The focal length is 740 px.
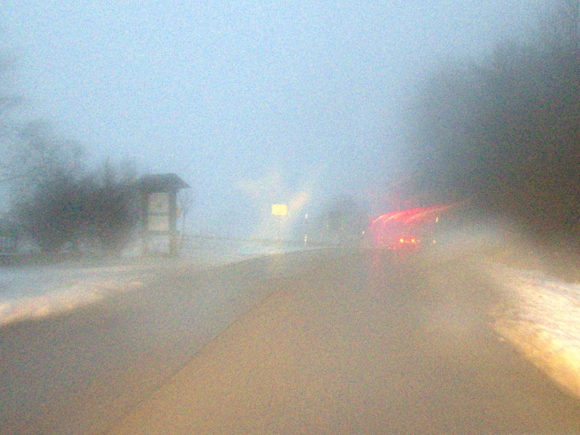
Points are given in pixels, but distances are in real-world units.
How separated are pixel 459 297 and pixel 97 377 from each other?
9003mm

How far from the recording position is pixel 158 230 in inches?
1046

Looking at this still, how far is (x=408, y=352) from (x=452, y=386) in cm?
160

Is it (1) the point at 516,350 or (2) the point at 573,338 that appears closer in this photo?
(2) the point at 573,338

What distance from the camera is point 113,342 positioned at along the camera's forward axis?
29.8 ft

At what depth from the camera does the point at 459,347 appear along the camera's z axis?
28.1 ft

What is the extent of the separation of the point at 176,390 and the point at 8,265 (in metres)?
18.0

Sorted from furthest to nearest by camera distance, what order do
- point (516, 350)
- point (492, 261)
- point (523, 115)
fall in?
point (492, 261) → point (523, 115) → point (516, 350)

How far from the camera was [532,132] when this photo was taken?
58.7ft

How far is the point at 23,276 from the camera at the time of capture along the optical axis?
20.2m

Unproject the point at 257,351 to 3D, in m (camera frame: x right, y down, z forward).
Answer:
(-0.36, 1.44, 8.41)

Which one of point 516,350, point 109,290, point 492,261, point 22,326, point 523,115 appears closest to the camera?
point 516,350

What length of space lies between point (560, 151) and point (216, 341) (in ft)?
43.5

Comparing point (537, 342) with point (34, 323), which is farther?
point (34, 323)

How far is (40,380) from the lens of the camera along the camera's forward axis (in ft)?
22.8

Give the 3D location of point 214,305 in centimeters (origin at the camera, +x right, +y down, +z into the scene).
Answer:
(-129, 145, 1285)

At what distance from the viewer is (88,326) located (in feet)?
33.9

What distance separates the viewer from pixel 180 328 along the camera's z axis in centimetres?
1020

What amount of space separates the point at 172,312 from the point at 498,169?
10.8 metres

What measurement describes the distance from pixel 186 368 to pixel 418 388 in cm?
235

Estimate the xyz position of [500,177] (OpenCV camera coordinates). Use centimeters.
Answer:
(555, -100, 1913)

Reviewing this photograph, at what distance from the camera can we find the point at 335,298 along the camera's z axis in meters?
14.0

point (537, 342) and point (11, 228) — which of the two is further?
point (11, 228)
